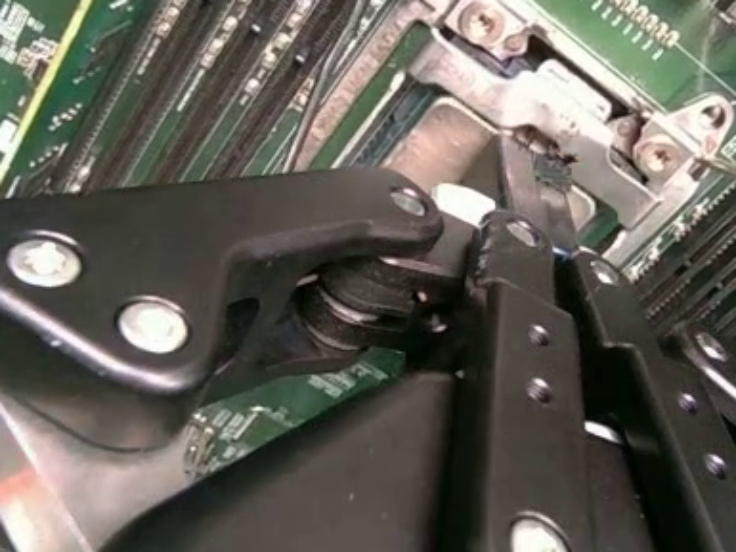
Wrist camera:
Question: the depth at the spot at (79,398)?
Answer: The depth of the spot at (79,398) is 6.9 cm.

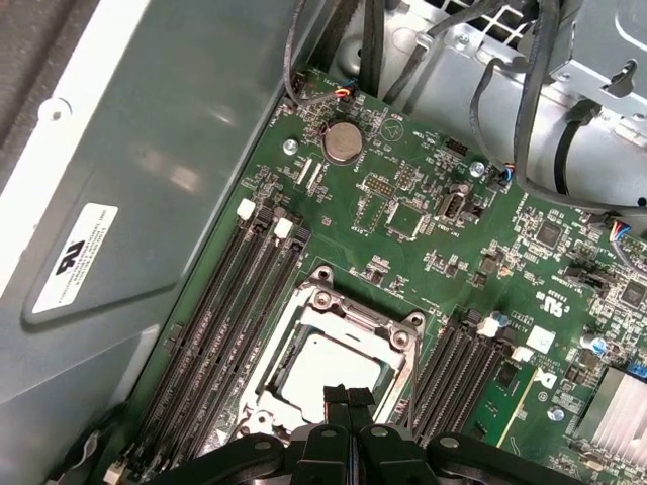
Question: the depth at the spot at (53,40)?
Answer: The depth of the spot at (53,40) is 6.3 cm.

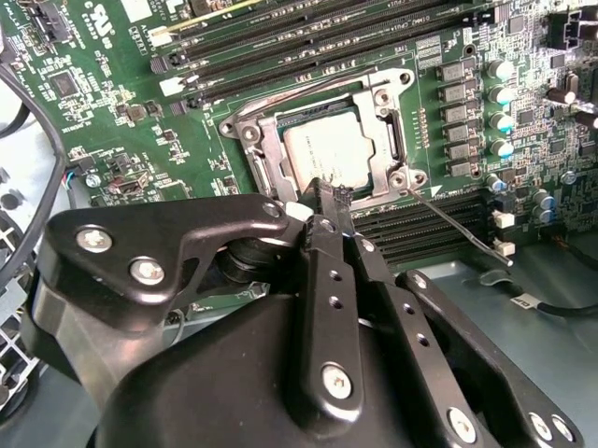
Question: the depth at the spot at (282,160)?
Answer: The depth of the spot at (282,160) is 19.9 cm.

